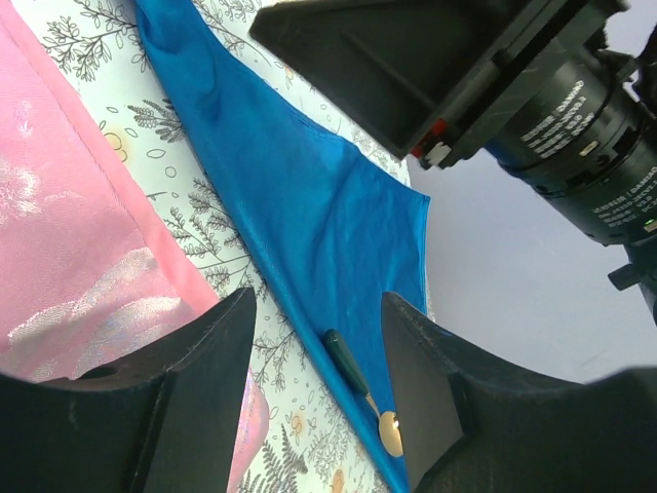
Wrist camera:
> Give the lateral move that would center the gripper on the spoon near column 341, row 354.
1.7 cm right
> Determine whether the blue cloth near column 332, row 228 is within 30 cm of the end-effector fingertips.
Yes
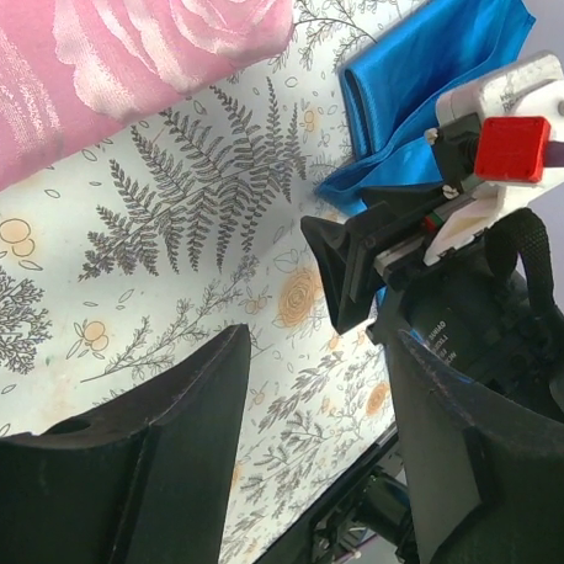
> Give the lateral move that would center the gripper on the blue cloth near column 469, row 32.
12.8 cm right
